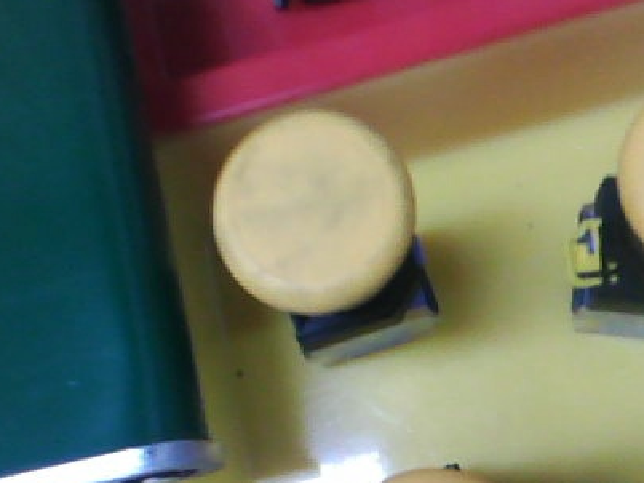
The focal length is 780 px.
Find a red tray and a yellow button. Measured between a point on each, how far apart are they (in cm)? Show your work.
Red tray: pixel (384, 29), depth ≈ 20.6 cm
Yellow button: pixel (314, 207), depth ≈ 14.7 cm
Offset across the image ≈ 5.9 cm
Depth offset = 20.6 − 14.7 = 5.9 cm
Straight-line distance = √(offset across the image² + depth offset²) = √(5.9² + 5.9²) = 8.3 cm
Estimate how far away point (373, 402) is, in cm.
21.8
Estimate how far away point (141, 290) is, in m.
0.16
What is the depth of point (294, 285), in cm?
14.6
